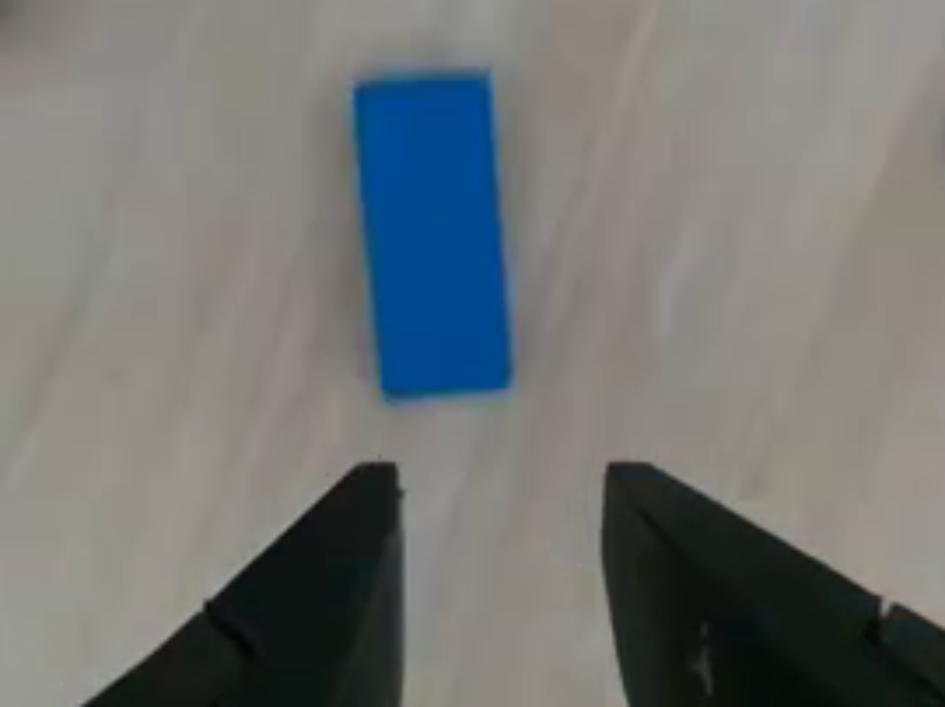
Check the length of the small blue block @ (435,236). 4.8 cm
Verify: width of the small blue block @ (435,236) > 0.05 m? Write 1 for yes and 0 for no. 0
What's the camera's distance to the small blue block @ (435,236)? 16.9 cm
